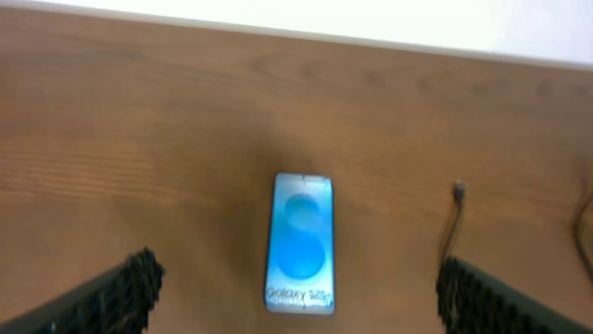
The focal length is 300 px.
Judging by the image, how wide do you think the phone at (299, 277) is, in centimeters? 7.2 cm
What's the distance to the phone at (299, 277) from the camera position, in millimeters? 326 mm
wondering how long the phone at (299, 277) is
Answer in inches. 6.3 in
